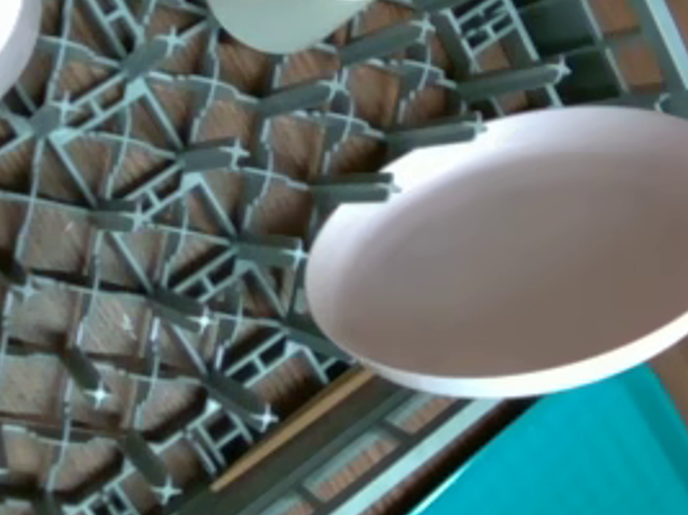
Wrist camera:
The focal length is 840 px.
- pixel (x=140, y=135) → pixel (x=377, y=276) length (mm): 137
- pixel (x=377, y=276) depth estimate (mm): 402
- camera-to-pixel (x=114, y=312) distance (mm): 412
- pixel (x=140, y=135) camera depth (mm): 412
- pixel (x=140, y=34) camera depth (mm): 406
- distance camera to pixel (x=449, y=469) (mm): 515
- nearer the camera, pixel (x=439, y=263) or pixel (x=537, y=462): pixel (x=439, y=263)
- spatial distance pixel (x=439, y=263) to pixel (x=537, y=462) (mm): 208
